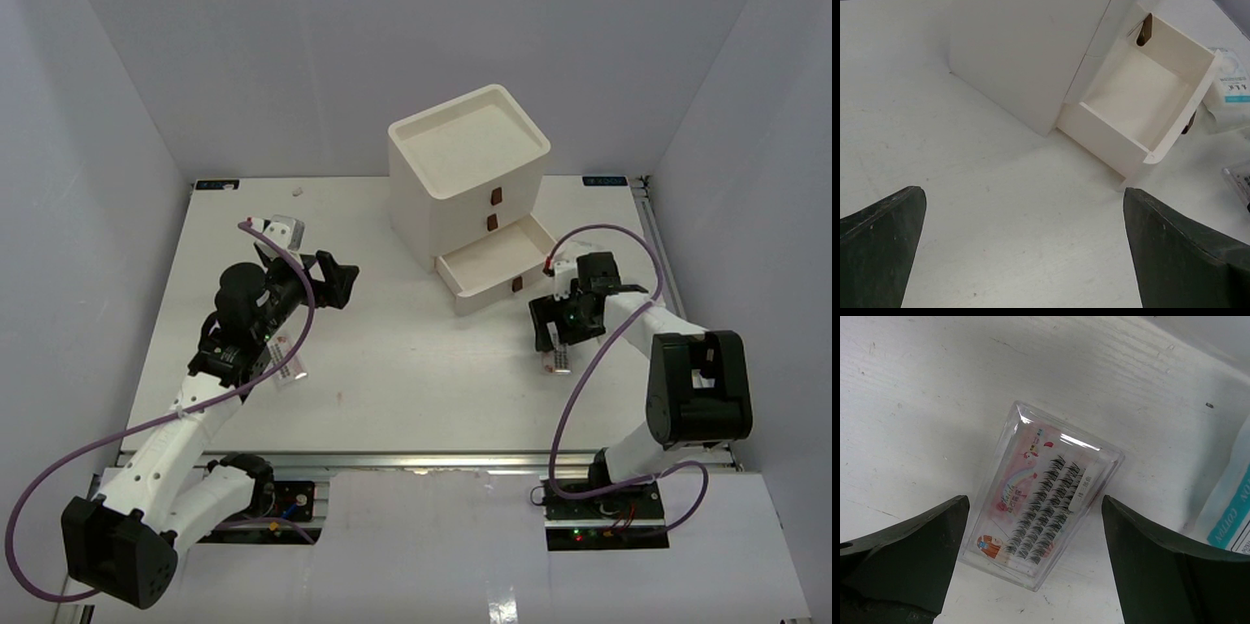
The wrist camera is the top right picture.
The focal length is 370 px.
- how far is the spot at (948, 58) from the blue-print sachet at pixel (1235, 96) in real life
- 43.5 cm
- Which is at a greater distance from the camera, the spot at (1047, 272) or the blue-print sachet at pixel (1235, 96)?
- the blue-print sachet at pixel (1235, 96)
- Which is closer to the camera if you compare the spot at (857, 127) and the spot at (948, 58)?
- the spot at (857, 127)
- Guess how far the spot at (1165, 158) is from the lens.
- 52.0 cm
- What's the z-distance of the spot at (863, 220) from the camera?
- 10.3 cm
